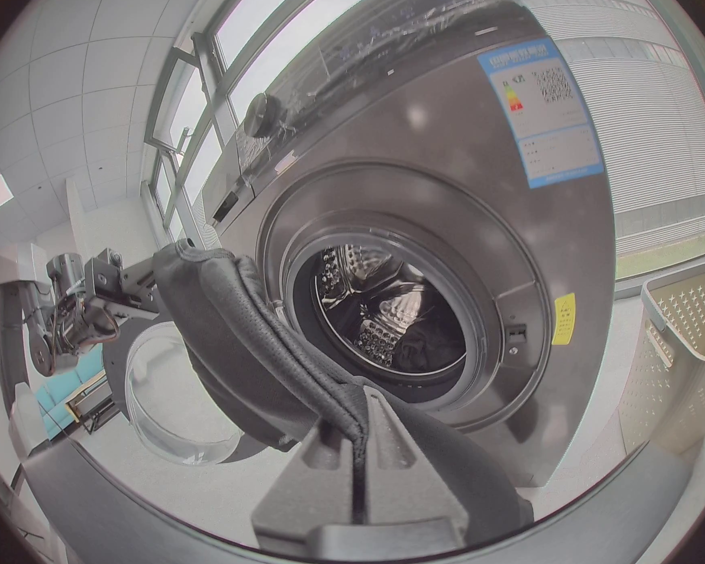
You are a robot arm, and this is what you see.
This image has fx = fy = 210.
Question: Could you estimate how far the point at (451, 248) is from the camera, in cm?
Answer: The depth is 18.3 centimetres.

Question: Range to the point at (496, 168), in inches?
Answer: Around 4.9 inches.

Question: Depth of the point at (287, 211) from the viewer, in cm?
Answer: Approximately 27.0 centimetres.

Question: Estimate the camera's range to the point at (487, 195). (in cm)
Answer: Looks like 13.8 centimetres.

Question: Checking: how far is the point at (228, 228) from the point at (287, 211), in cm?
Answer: Straight line: 18.0 centimetres.

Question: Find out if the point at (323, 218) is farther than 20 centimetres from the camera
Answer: yes

